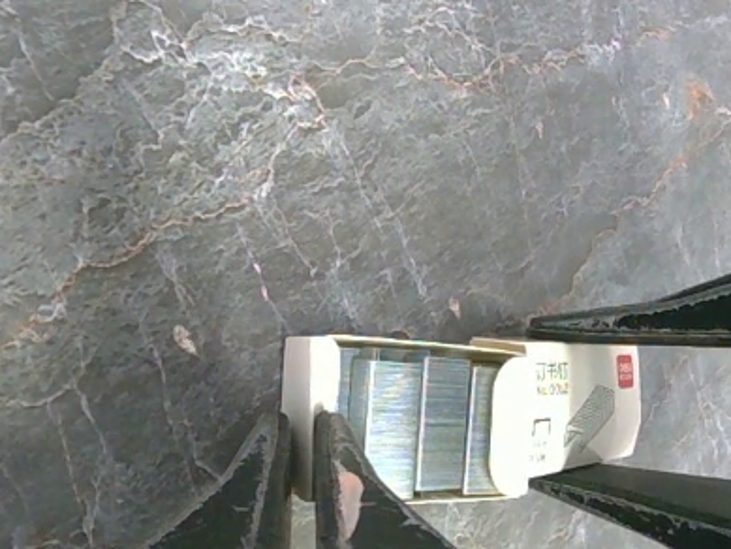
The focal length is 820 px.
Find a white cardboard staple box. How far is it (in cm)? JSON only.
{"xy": [478, 416], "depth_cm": 16.8}
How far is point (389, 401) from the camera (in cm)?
15.6
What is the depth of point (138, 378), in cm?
13.6
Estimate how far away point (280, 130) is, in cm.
15.5
